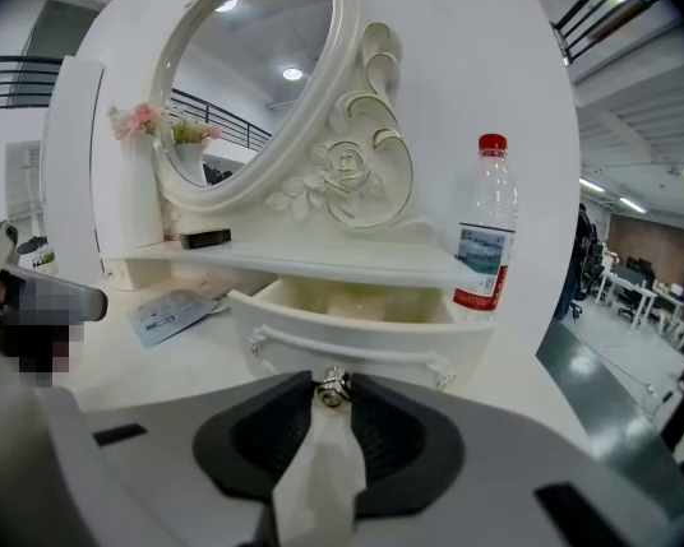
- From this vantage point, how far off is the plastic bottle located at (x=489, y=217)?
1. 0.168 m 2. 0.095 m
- 1.
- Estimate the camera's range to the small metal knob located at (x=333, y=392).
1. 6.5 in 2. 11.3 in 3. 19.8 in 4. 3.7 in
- 4.
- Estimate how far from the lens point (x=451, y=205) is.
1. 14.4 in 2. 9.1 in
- 2.
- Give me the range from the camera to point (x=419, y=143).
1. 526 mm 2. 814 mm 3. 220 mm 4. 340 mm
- 3.
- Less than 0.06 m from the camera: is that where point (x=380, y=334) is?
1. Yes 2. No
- 2.
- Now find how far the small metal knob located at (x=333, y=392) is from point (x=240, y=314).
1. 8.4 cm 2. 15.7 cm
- 1.
